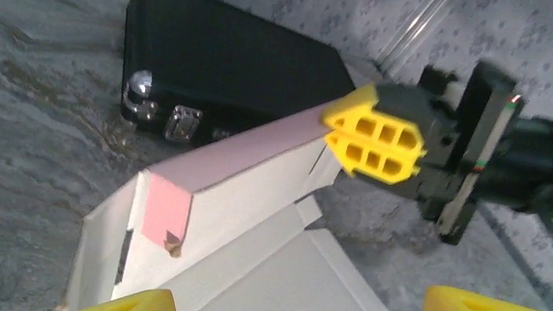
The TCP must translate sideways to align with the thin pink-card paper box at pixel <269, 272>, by 0.02 m left.
